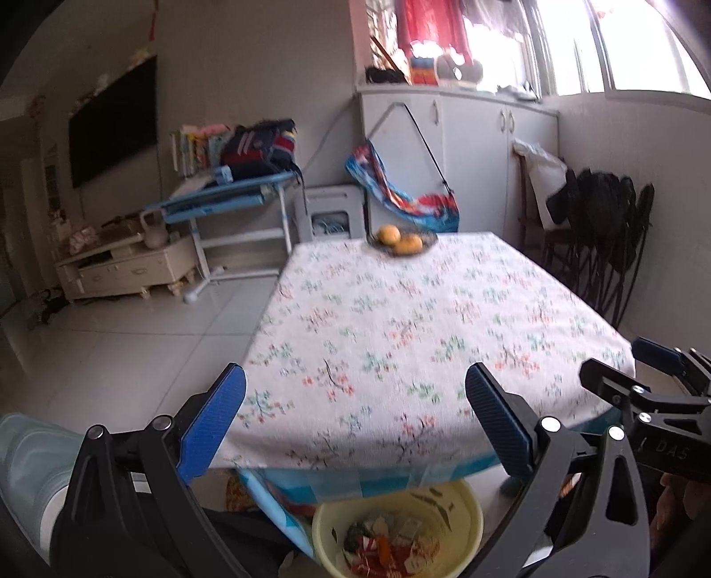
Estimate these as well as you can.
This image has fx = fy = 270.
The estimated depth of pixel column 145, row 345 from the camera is 101.5 centimeters.
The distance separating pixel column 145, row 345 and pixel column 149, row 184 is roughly 120.4 centimeters.
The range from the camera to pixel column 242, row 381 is 10.5 centimeters.
